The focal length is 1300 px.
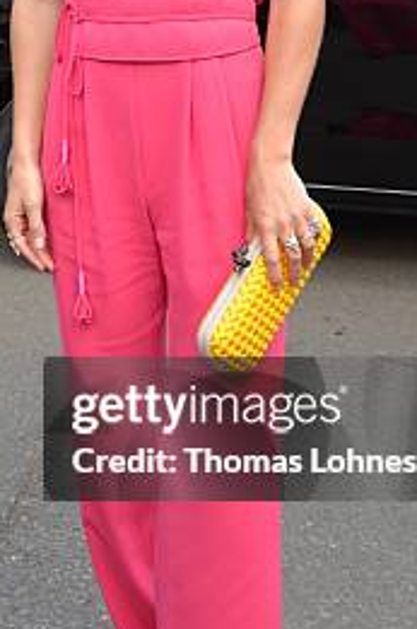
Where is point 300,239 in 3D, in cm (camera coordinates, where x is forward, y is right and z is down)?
(187, 13, -11)

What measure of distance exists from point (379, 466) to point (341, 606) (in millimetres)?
641

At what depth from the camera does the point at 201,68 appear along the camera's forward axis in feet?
6.07

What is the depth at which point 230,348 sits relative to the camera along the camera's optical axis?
183 cm

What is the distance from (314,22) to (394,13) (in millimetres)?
2302

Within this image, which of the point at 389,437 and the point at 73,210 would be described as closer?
the point at 73,210

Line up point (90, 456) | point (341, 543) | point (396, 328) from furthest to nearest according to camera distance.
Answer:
1. point (396, 328)
2. point (341, 543)
3. point (90, 456)

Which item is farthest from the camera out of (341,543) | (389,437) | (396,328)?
(396,328)

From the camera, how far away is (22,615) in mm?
2705

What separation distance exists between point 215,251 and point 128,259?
15 centimetres

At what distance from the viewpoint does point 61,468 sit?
3179 millimetres

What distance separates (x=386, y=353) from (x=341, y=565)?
117 centimetres

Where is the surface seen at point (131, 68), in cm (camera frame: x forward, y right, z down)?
(187, -11, -36)

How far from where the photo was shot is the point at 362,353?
3.93 metres

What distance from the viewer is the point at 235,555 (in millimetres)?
2031

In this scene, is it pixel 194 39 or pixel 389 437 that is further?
pixel 389 437

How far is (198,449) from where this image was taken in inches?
81.6

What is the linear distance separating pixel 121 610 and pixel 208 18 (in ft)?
3.38

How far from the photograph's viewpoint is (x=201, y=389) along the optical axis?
6.72 feet

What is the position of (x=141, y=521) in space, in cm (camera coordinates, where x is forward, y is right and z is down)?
(221, -11, 34)

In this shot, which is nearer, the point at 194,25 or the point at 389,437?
the point at 194,25

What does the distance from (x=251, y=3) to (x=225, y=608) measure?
3.02 ft

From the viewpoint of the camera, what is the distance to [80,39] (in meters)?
1.91
